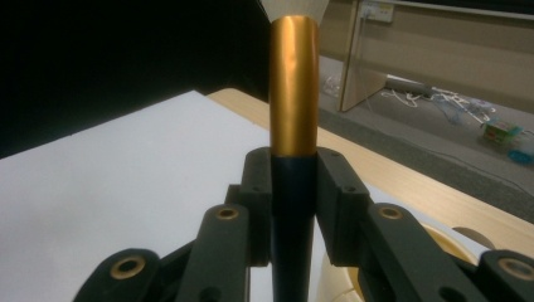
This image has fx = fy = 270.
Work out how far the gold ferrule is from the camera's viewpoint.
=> 8.2 centimeters
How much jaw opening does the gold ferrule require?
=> 1.5 centimeters
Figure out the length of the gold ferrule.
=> 4.1 centimeters
